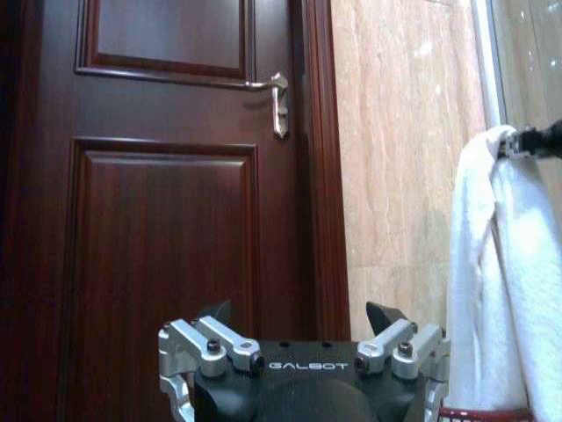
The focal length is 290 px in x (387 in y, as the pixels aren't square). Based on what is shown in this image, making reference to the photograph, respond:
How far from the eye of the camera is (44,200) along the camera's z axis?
2.123 ft

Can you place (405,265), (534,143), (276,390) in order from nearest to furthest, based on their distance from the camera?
(276,390) → (534,143) → (405,265)

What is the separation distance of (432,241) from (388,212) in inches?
5.51

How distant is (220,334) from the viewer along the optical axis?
145mm

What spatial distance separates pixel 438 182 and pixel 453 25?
402mm

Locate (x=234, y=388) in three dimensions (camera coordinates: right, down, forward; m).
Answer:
(-0.022, 0.057, 0.124)

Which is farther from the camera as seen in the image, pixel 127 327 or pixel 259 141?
pixel 259 141

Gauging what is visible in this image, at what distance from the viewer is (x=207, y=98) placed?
2.548ft

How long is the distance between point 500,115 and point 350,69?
0.468 meters

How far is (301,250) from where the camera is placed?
0.759m

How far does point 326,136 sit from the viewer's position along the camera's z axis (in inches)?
28.45

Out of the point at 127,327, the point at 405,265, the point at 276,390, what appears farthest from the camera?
the point at 405,265

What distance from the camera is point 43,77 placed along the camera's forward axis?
682mm

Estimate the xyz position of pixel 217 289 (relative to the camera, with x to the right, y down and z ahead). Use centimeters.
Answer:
(-17.2, 14.4, 71.9)

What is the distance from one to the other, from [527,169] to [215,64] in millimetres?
747

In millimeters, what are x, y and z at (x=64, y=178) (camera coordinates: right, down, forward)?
(-520, -61, 664)

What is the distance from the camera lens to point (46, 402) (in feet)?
1.964

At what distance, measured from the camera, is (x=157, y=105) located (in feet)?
2.429

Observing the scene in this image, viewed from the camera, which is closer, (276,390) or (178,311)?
(276,390)

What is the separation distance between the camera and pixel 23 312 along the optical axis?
0.608 m

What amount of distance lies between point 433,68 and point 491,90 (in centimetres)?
18.7

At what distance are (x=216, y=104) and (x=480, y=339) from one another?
73.2cm

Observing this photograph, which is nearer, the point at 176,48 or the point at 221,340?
the point at 221,340
